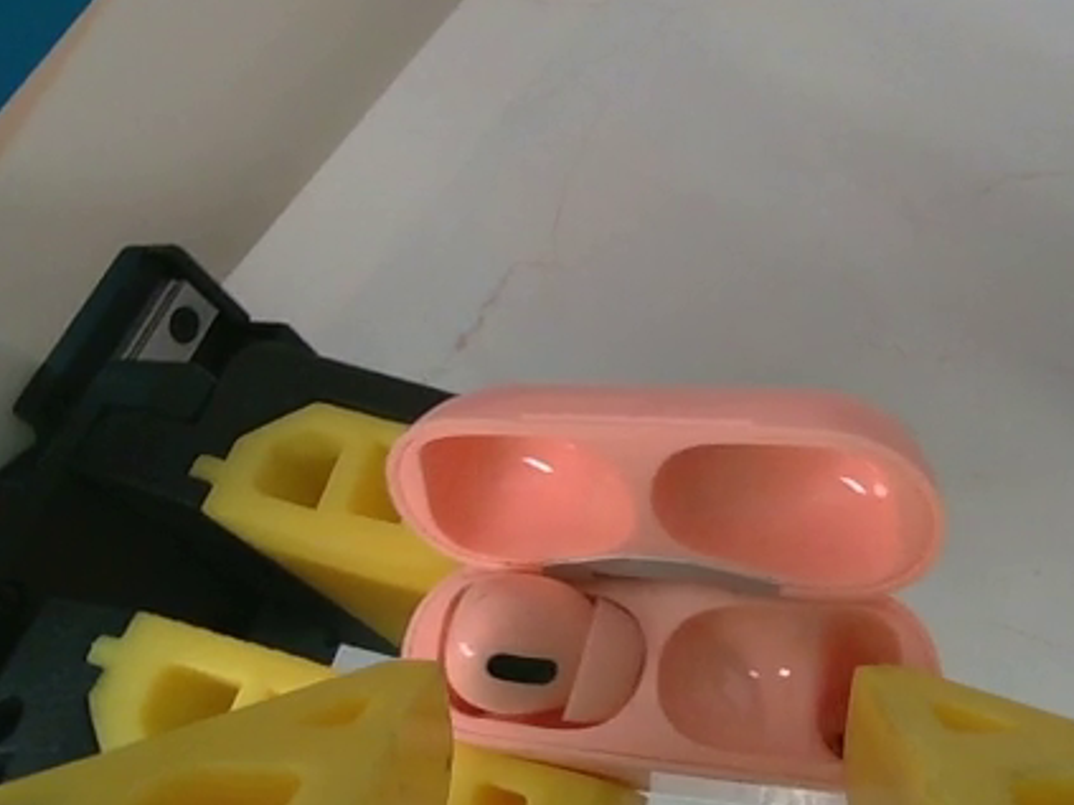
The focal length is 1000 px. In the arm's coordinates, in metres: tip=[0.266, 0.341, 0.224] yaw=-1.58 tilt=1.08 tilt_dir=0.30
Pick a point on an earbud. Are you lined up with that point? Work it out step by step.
Earbud: pixel (534, 646)
Spot straight below the gripper: (703, 730)
Offset right in the picture ≈ -0.016 m
Offset up in the picture ≈ 0.009 m
Picture right, in the arm's axes = (cos(yaw), sin(yaw)) = (cos(-1.58), sin(-1.58)) = (-0.009, -1.000)
Picture up, in the arm's axes = (-sin(yaw), cos(yaw)) = (1.000, -0.009)
Move = offset right * picture right + offset up * picture up = -0.016 * (-0.009, -1.000) + 0.009 * (1.000, -0.009) = (0.009, 0.016) m
Target = tip + move = (0.266, 0.341) + (0.009, 0.016) = (0.275, 0.357) m
Distance to move = sqrt(0.009^2 + 0.016^2) = 0.018 m
Lined up (within 0.02 m)? 0.018 < 0.02, so yes
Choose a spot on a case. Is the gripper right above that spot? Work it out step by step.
Case: pixel (686, 557)
Spot straight below the gripper: (703, 730)
Offset right in the picture ≈ 0.002 m
Offset up in the picture ≈ 0.017 m
Picture right, in the arm's axes = (cos(yaw), sin(yaw)) = (cos(-1.58), sin(-1.58)) = (-0.009, -1.000)
Picture up, in the arm's axes = (-sin(yaw), cos(yaw)) = (1.000, -0.009)
Move = offset right * picture right + offset up * picture up = 0.002 * (-0.009, -1.000) + 0.017 * (1.000, -0.009) = (0.017, -0.002) m
Target = tip + move = (0.266, 0.341) + (0.017, -0.002) = (0.283, 0.339) m
Distance to move = sqrt(0.017^2 + (-0.002)^2) = 0.017 m
Lined up (within 0.02 m)? 0.017 < 0.02, so yes
